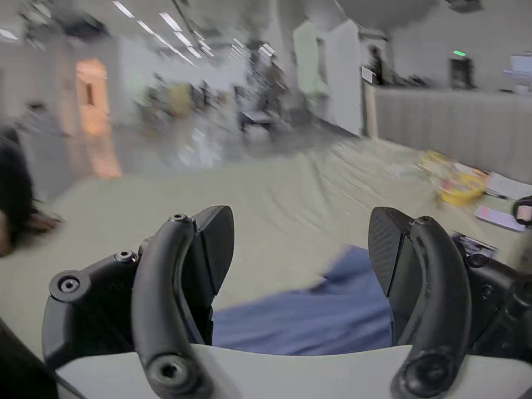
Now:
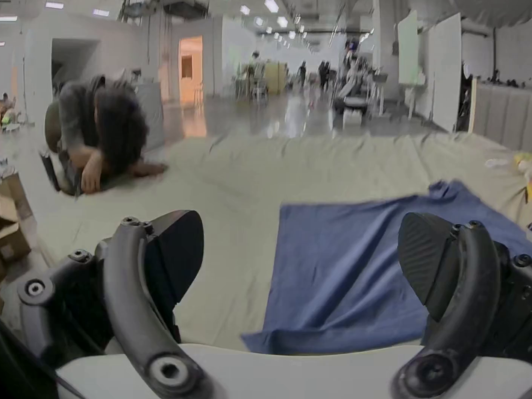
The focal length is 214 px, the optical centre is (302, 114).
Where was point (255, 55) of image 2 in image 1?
[157, 76]
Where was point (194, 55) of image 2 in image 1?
[96, 82]
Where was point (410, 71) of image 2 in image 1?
[310, 80]
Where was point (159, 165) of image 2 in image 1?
[54, 219]
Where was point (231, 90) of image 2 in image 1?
[135, 118]
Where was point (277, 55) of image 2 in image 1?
[178, 74]
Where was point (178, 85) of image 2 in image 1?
[80, 117]
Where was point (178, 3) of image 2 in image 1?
[78, 23]
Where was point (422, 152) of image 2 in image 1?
[316, 167]
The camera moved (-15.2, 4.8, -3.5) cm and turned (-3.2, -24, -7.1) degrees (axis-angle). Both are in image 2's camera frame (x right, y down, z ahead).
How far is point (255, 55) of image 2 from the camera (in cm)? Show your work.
Match in image 1: (157, 76)
Lens distortion: too large to triangulate
Estimated depth: about 698.7 cm
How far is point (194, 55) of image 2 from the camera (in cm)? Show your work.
Match in image 1: (96, 82)
Lens distortion: too large to triangulate
Estimated depth: about 684.7 cm
